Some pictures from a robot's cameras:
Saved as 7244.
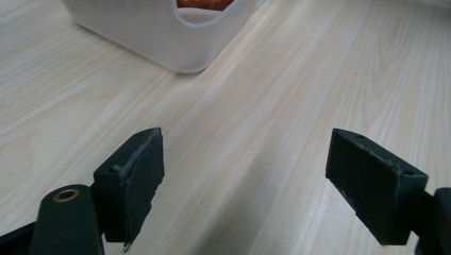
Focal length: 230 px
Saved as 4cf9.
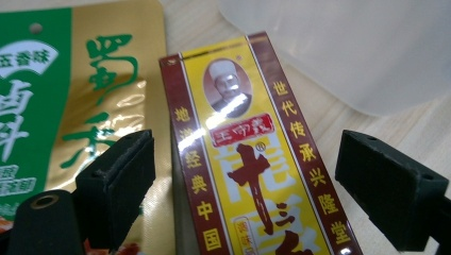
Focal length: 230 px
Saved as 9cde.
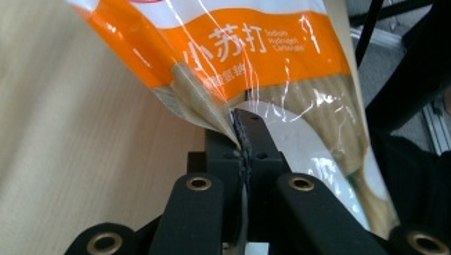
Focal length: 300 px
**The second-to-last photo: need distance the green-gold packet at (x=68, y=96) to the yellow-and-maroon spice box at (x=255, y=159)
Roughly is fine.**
The distance of the green-gold packet at (x=68, y=96) from the yellow-and-maroon spice box at (x=255, y=159) is about 4 inches.

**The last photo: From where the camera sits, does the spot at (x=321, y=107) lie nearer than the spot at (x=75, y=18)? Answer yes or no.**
Yes

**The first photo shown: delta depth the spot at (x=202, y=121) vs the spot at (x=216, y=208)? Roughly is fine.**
The depth of the spot at (x=202, y=121) exceeds that of the spot at (x=216, y=208) by 1 inch.

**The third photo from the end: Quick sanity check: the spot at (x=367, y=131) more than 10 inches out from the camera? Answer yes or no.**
No

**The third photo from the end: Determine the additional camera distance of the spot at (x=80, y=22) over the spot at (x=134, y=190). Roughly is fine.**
Subtracting the depth of the spot at (x=134, y=190) from that of the spot at (x=80, y=22) gives 5 inches.

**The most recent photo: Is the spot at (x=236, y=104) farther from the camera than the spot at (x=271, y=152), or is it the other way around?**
From the camera's viewpoint, the farther of the spot at (x=236, y=104) and the spot at (x=271, y=152) is the spot at (x=236, y=104).

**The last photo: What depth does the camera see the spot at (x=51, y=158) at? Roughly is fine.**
The camera's distance to the spot at (x=51, y=158) comes out to 5 inches.

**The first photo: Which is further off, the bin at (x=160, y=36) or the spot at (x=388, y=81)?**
Between the bin at (x=160, y=36) and the spot at (x=388, y=81), the object deeper in the scene is the spot at (x=388, y=81).

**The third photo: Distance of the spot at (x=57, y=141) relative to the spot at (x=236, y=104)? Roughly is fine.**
Between the spot at (x=236, y=104) and the spot at (x=57, y=141), the distance is 3 inches.

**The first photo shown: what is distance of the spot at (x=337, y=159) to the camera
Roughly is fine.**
Measured from the camera, the spot at (x=337, y=159) is 3 inches away.

